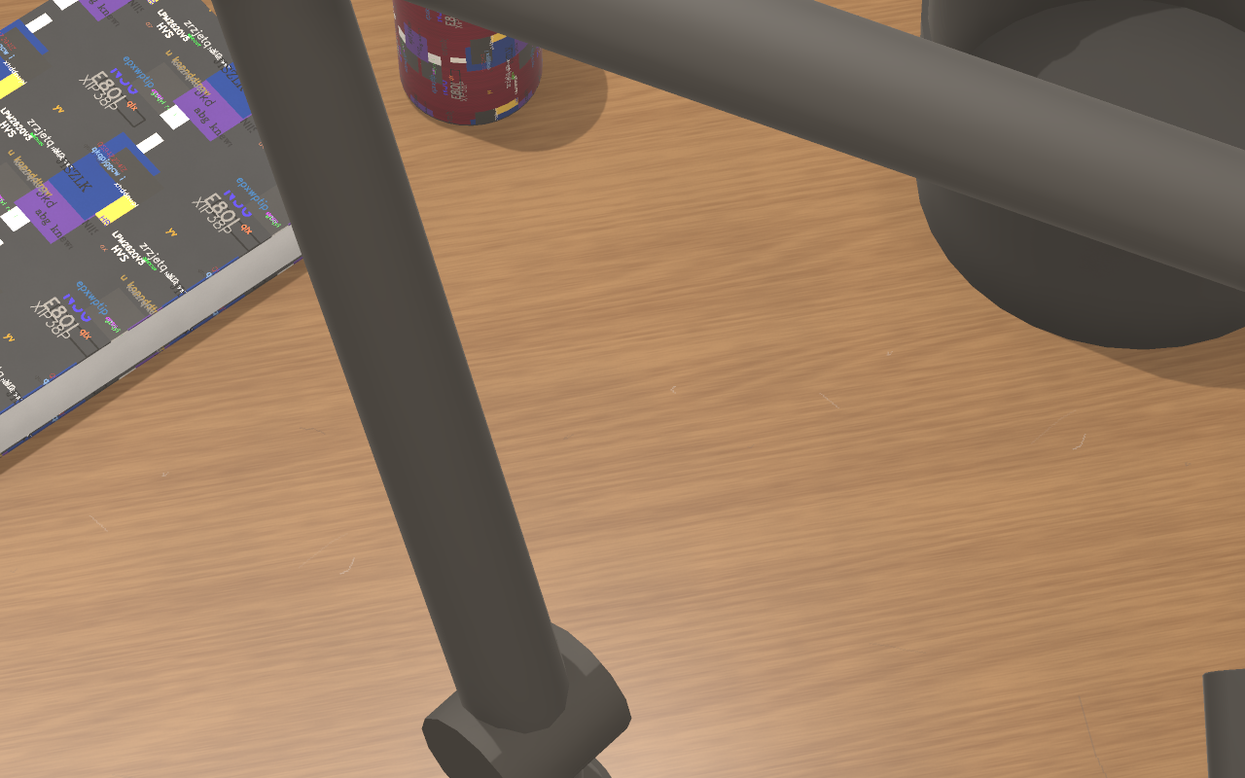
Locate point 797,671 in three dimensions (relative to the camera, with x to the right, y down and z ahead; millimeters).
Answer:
(74, 119, 1756)

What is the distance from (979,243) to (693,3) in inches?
22.11

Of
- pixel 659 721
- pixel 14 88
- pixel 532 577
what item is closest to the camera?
pixel 532 577

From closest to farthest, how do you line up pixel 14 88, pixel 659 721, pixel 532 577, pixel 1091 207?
1. pixel 1091 207
2. pixel 532 577
3. pixel 659 721
4. pixel 14 88

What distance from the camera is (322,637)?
1767 millimetres

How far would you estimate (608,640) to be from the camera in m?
1.765

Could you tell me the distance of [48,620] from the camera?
1773 millimetres

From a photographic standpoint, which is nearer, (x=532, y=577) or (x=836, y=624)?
(x=532, y=577)

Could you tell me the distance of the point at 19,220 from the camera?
72.60 inches

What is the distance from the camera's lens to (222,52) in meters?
1.892

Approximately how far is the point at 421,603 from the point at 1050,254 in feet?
1.013

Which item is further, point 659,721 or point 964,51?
point 964,51

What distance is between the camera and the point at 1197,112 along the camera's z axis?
1.902 metres

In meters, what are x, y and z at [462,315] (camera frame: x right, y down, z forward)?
(-0.071, -0.033, 1.852)

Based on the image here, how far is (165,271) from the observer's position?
71.99 inches

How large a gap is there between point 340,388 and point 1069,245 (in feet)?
1.066

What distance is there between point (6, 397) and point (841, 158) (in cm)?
39.4

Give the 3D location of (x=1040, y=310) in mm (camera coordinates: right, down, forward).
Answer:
(184, -34, 1833)

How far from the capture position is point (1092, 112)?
50.89 inches

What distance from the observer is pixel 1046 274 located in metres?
1.807

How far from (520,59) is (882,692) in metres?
0.341

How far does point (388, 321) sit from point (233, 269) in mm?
432

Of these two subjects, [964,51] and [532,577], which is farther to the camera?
[964,51]
